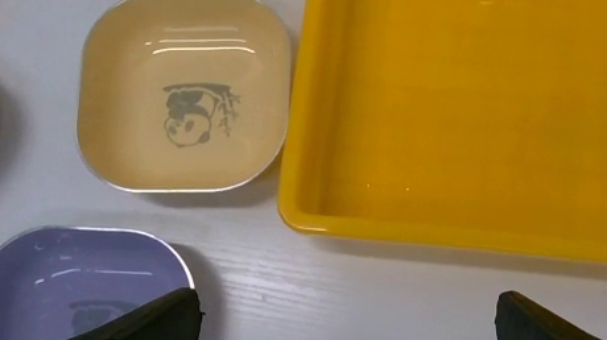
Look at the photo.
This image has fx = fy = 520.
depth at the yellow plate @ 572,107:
369 millimeters
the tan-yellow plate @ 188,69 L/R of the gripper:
Left
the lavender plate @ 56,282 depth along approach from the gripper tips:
122 millimeters
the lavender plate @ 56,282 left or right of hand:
Left
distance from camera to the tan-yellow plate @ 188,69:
382 millimeters
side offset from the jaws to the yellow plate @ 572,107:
Right 152 millimeters
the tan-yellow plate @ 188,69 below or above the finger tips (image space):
Above
